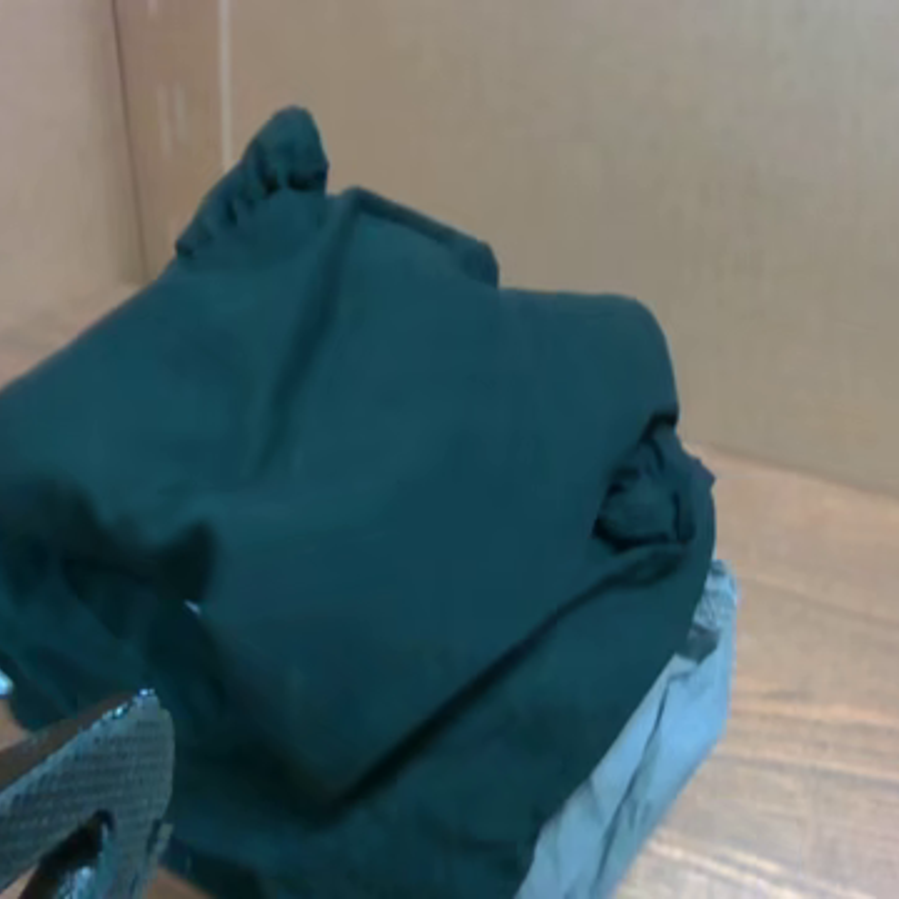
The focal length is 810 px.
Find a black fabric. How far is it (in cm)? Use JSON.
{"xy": [343, 448], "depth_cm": 26.1}
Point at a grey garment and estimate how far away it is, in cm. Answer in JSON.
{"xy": [593, 835], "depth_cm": 30.4}
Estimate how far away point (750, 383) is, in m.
0.669
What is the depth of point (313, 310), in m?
0.311
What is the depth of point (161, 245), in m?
0.754
